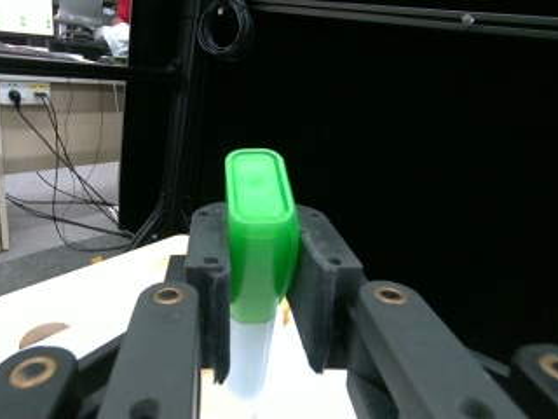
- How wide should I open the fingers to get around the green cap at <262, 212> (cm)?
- Around 1.7 cm.
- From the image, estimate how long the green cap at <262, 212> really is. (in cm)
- Around 5.0 cm.
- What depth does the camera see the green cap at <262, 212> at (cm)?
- Around 8.9 cm.
